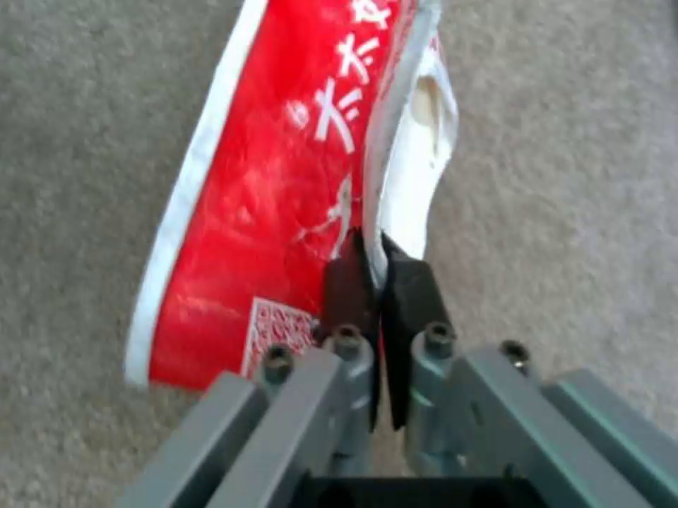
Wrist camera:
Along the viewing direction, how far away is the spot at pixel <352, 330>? about 94 mm
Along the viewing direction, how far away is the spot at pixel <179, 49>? about 156 mm
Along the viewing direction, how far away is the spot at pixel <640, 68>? about 250 mm
